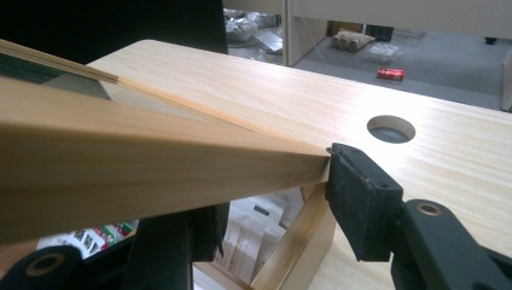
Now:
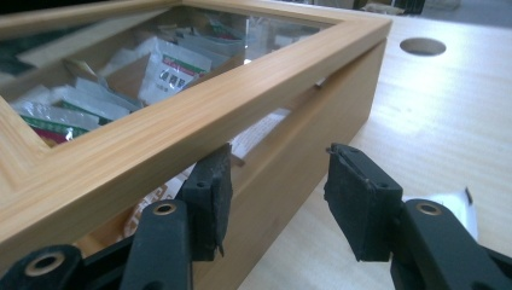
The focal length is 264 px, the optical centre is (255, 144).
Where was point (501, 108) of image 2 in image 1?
[473, 221]
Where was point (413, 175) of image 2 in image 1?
out of view
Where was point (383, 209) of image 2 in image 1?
on the gripper
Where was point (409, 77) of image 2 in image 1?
hidden
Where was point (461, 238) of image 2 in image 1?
on the gripper
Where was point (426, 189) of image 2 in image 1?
out of view
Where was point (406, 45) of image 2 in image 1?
[370, 121]
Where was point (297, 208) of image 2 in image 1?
out of view
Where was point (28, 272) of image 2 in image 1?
on the gripper
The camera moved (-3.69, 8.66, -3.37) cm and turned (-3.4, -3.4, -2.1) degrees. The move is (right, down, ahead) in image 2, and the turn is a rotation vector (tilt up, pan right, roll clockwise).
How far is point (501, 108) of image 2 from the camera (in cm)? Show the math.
Same point in image 1: (473, 221)
Lens distortion: small
Without the rotation = (473, 221) rotated by (3.4, 3.4, 2.1) degrees = (494, 216)
Shift in y = 216 - 108 = 108 px
Pixels from centre = 216 - 144 = 72 px
Depth = (focal length * move down - pixels from centre * move ahead) / shift = (264 * 8.66 - 72 * (-3.37)) / 108 = (2286.24 - (-242.64)) / 108 = 2528.88 / 108 = 23.4 cm
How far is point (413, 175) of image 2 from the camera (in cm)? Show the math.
Same point in image 1: out of view, so can't triangulate
Depth by eye ~ 19.2 cm
